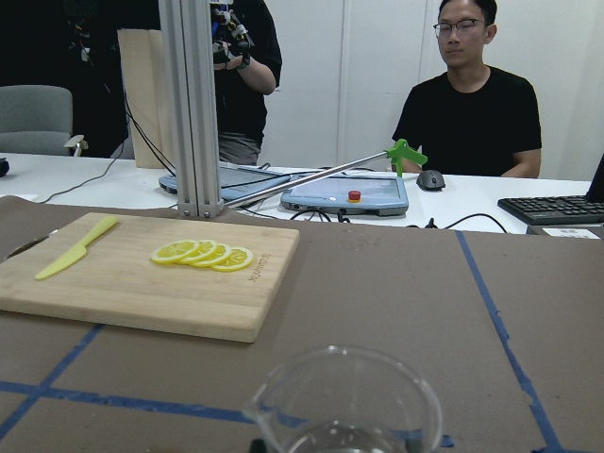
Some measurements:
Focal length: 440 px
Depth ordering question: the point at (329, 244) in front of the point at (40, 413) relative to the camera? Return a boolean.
false
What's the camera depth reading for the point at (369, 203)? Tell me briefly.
Around 99.3 cm.
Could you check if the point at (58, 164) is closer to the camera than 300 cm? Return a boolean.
true
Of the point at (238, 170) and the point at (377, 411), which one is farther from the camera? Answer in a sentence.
I'd go with the point at (238, 170).
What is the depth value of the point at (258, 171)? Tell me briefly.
Roughly 120.9 cm from the viewpoint.
